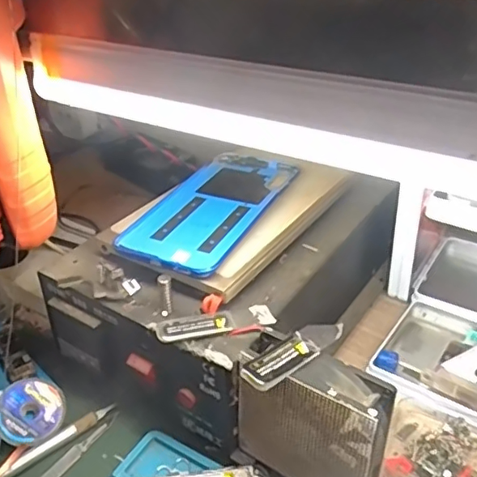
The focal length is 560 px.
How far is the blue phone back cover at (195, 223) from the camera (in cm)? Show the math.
Opposite edges: (114, 246), (298, 168)
Real size ≈ 15.0 cm
Size in pixels = √((298 − 114)² + (246 − 168)²) = 200 px
Depth = focal length × real size ÷ size in pixels = 560 × 15.0 ÷ 200 = 42.0 cm
